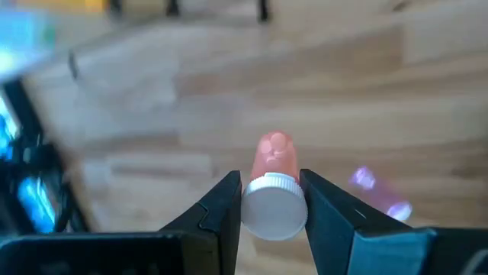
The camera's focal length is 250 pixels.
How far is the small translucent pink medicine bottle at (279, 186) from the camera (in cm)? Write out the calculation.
Real size ≈ 1.9 cm
Edges: (247, 186), (299, 186)
Size in pixels = 299 − 247 = 52 px
Depth = focal length × real size / size in pixels = 250 × 1.9 / 52 = 9.1 cm
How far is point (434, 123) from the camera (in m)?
0.230
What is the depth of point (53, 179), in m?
0.624
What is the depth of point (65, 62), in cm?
46.1
